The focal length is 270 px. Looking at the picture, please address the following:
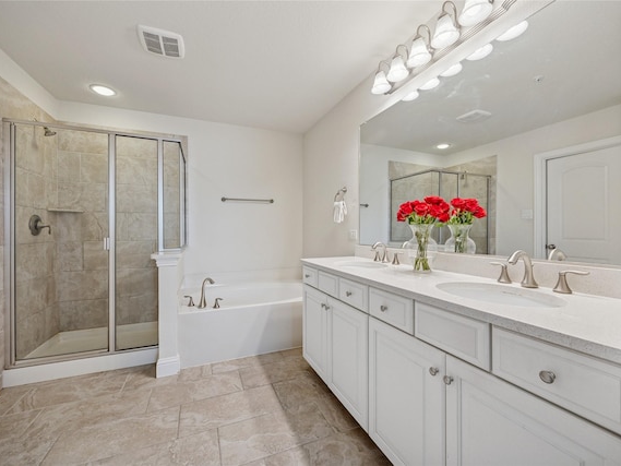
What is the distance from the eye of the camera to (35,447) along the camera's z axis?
52.9 inches

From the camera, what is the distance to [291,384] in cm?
191

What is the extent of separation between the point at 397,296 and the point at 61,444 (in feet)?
6.12

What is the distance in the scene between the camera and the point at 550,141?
113 cm

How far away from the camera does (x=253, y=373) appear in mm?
2057

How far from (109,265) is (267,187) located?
188 centimetres

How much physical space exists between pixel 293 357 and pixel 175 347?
967 mm

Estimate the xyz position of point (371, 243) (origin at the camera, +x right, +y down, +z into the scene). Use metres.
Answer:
(0.51, 0.09, 2.21)

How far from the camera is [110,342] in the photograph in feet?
7.21

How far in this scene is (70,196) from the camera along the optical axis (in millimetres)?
2476

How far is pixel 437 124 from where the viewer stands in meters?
1.65

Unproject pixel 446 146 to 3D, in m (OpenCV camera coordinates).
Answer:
(0.80, -0.51, 1.58)

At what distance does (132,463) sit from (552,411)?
5.52ft

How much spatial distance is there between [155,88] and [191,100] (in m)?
0.32

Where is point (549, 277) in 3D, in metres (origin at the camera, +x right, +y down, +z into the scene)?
(0.97, 0.18, 1.09)

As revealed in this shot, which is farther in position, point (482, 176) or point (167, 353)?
point (167, 353)

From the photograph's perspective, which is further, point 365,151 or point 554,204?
point 365,151

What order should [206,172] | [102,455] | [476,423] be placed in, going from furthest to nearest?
[206,172] → [102,455] → [476,423]

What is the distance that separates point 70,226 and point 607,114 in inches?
147

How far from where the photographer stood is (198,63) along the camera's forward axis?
205 cm

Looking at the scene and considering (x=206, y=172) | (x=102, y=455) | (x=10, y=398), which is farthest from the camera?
(x=206, y=172)

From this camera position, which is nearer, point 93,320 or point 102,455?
point 102,455

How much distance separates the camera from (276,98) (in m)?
2.60
